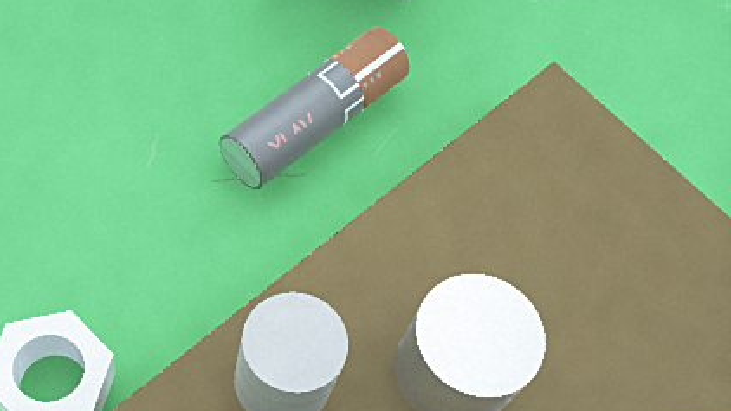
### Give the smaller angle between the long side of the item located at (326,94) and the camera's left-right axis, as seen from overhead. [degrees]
approximately 45°

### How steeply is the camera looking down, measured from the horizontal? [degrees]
approximately 59°

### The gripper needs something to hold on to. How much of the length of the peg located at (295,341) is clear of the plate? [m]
approximately 0.031 metres

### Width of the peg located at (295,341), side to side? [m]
approximately 0.027 metres

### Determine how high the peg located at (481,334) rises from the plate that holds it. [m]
approximately 0.028 metres

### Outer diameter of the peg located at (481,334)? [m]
approximately 0.035 metres

